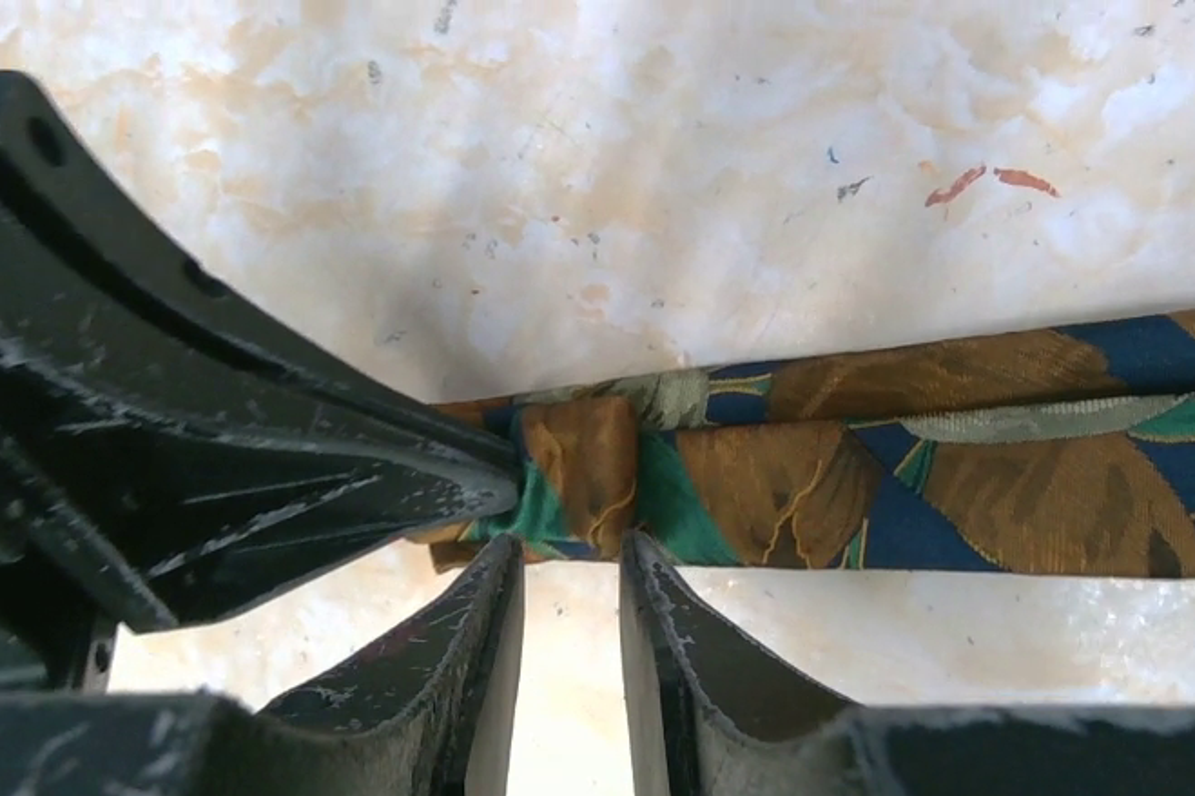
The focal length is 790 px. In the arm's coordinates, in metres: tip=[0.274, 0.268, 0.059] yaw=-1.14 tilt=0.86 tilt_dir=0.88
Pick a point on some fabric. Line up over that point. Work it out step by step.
Fabric: at (1121, 448)
Spot straight below the gripper: (623, 522)
Offset right in the picture ≈ 0.091 m
Offset up in the picture ≈ 0.022 m
Picture right, in the arm's axes = (cos(yaw), sin(yaw)) = (cos(-1.14), sin(-1.14)) = (0.418, -0.909)
Picture up, in the arm's axes = (-sin(yaw), cos(yaw)) = (0.909, 0.418)
Move = offset right × picture right + offset up × picture up = 0.091 × (0.418, -0.909) + 0.022 × (0.909, 0.418) = (0.058, -0.074) m
Goal = tip + move = (0.274, 0.268) + (0.058, -0.074) = (0.332, 0.194) m
Length of the move = √(0.058² + (-0.074)²) = 0.094 m
Lined up before moving (within 0.02 m)? 0.094 ≥ 0.02, so no
